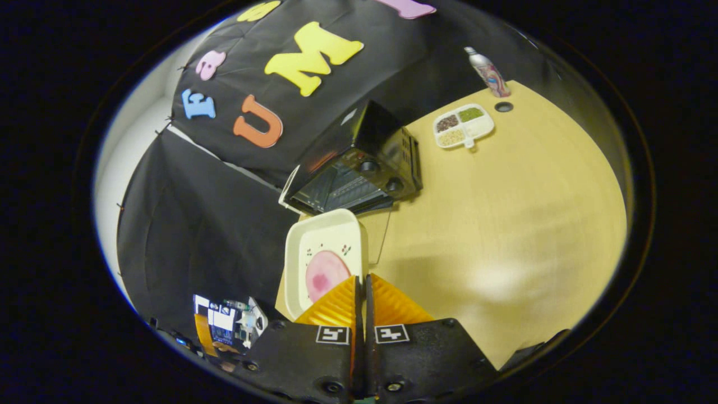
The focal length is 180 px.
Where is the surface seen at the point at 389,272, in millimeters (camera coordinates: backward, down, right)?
(-347, 156, 59)

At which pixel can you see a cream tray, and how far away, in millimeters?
(314,235), 230 millimeters

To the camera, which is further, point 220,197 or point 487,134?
point 220,197

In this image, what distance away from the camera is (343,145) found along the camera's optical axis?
0.32 meters

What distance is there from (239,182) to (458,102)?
125.1 cm

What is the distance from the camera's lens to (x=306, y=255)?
22.5 cm

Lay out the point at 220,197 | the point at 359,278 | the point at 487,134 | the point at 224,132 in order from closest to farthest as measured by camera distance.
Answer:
the point at 359,278 → the point at 487,134 → the point at 224,132 → the point at 220,197

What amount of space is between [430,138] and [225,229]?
54.52 inches

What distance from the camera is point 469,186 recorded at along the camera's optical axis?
302 mm

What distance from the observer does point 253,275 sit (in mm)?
1033

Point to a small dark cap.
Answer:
(504, 106)

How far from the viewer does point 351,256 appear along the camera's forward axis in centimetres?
17.0

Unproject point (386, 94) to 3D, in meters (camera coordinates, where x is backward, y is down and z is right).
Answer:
(-0.551, -0.471, 0.095)

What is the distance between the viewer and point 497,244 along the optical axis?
0.695 ft

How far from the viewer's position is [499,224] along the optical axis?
0.22 meters

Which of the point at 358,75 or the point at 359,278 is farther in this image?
the point at 358,75

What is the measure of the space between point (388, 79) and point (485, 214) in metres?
0.58

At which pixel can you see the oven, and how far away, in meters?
(359, 163), 0.323 meters

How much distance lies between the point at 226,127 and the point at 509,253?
125.1 cm

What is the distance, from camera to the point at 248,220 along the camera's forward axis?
1072 millimetres
